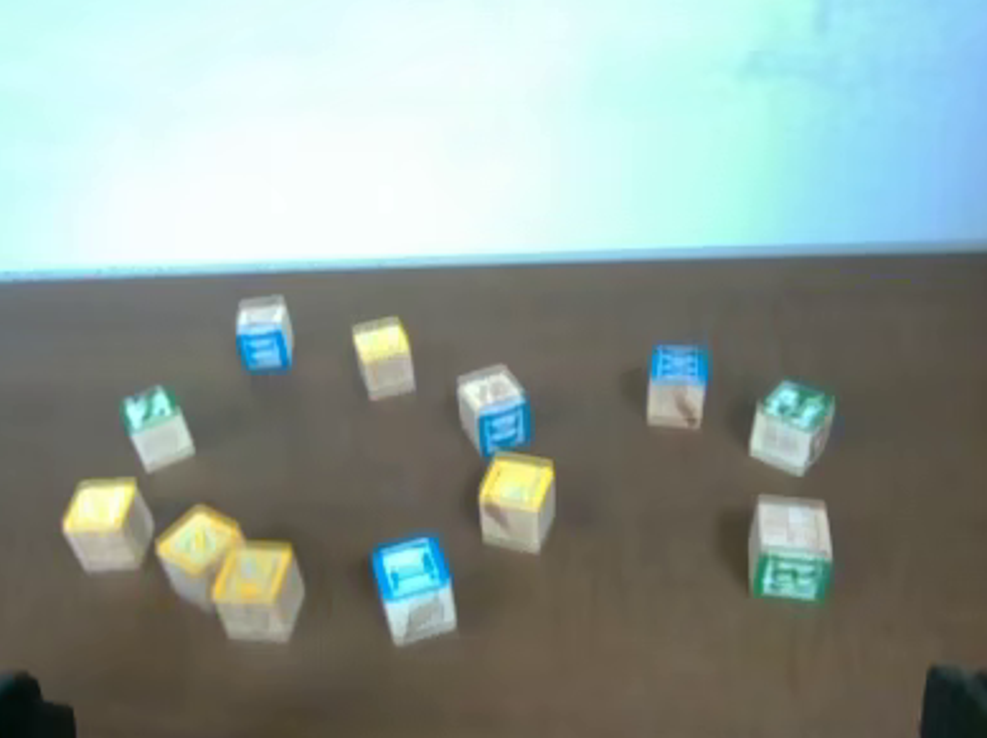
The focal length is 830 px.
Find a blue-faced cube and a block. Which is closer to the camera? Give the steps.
Blue-faced cube: at (265, 336), depth ≈ 53.6 cm
Block: at (412, 566), depth ≈ 36.6 cm
Compare the depths: 36.6 < 53.6
Closer: block
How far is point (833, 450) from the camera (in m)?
0.44
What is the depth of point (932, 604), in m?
0.36
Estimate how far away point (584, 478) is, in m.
0.44
